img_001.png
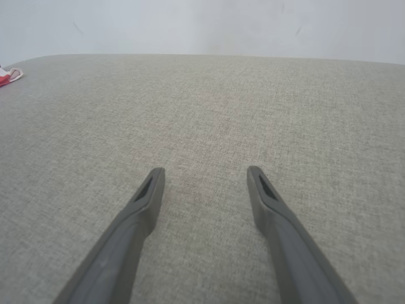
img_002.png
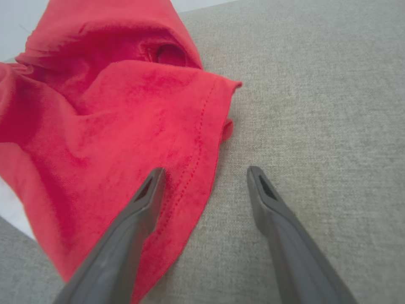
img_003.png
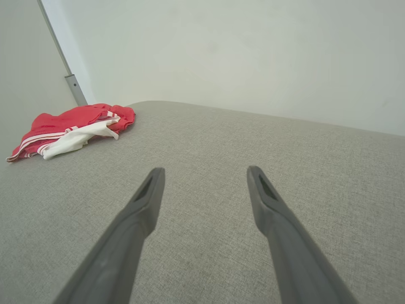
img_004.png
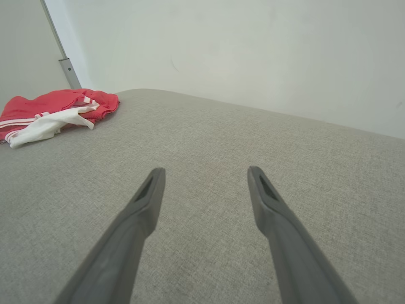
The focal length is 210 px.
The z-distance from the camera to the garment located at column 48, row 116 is 30.4cm.
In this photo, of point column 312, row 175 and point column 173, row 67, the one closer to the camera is point column 312, row 175.
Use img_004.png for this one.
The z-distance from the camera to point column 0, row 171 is 27.1cm.
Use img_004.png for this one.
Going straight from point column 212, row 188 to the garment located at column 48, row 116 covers 27.4cm.
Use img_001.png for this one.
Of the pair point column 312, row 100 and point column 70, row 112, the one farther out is point column 70, row 112.
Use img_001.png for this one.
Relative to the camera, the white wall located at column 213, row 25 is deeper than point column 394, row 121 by 29.2cm.
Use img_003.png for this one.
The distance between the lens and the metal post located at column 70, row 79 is 93.4cm.
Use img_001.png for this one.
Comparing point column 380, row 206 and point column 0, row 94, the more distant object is point column 0, row 94.
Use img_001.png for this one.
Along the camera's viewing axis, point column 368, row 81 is 15.9cm out.
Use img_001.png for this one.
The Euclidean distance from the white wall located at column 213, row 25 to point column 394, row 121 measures 38.6cm.
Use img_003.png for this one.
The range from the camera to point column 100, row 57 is 84.8cm.
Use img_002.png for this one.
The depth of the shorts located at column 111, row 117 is 13.0cm.
